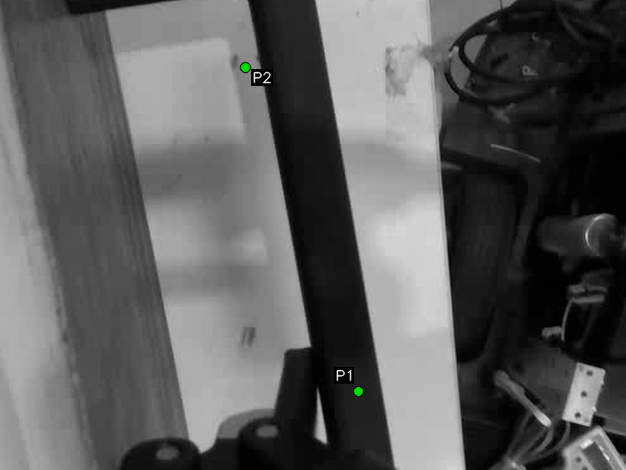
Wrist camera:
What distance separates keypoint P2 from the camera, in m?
0.253 m
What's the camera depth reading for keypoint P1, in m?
0.171 m
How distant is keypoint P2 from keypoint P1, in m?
0.125 m
